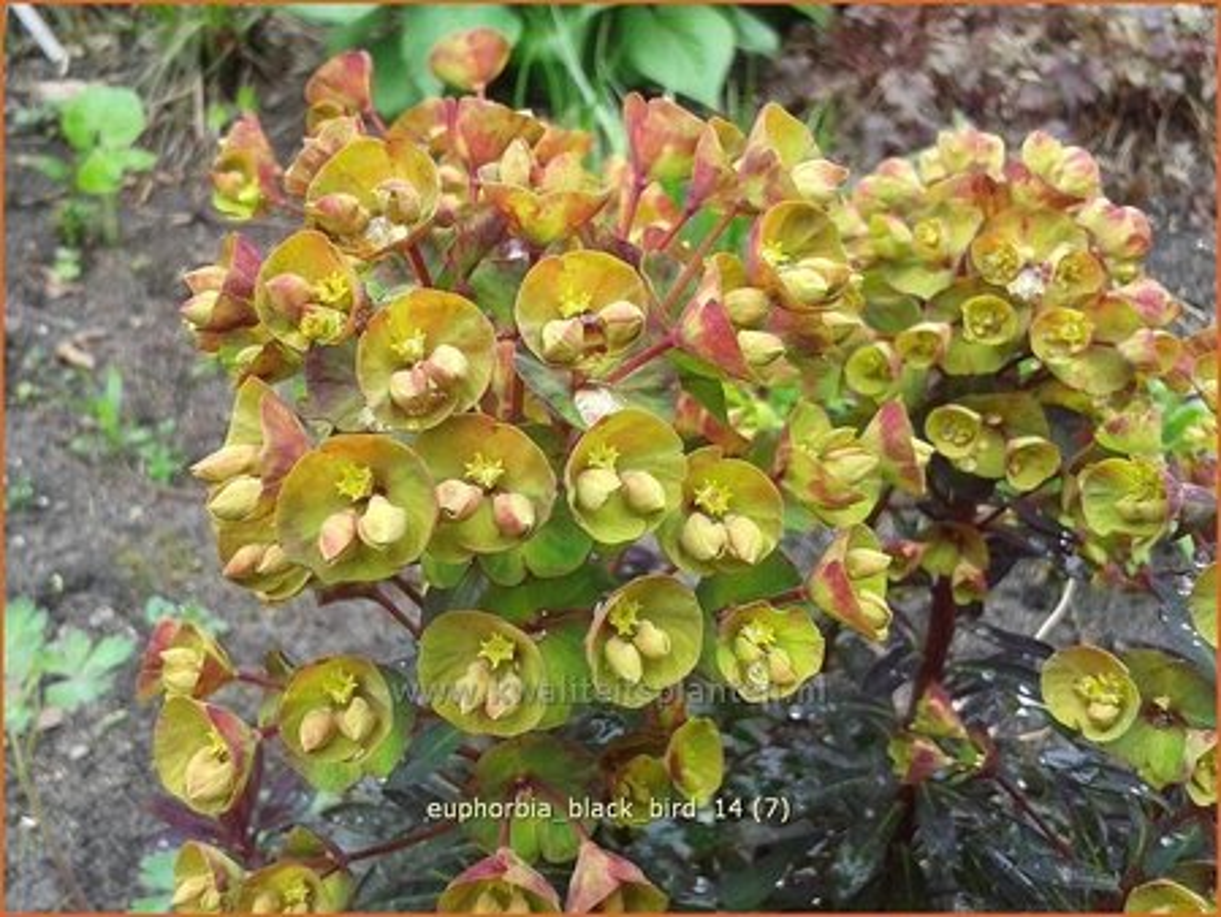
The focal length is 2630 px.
the green leaf near (x=101, y=118) width (real): 2.5 cm
viewer distance to the green leaf near (x=101, y=118): 79.8 cm
